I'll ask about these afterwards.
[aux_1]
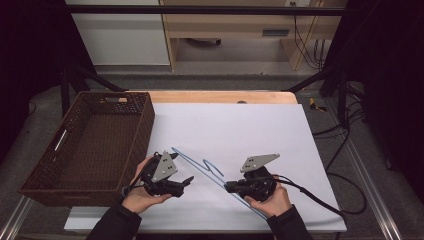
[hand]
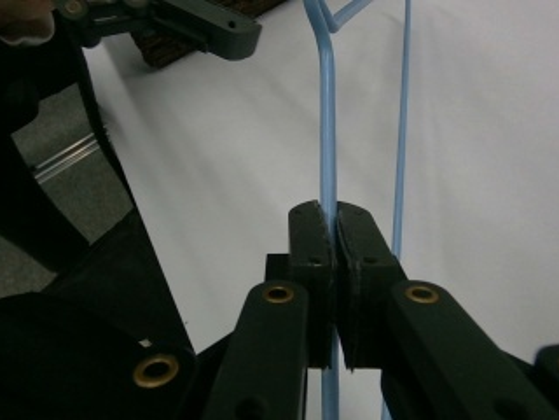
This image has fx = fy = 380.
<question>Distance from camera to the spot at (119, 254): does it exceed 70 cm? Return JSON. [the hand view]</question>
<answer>{"answer": false}</answer>
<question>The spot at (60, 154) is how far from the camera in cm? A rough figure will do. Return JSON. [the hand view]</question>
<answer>{"answer_cm": 138}</answer>
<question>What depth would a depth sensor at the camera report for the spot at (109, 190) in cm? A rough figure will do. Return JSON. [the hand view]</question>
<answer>{"answer_cm": 124}</answer>
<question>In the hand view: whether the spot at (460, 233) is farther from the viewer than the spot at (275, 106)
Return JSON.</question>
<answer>{"answer": false}</answer>
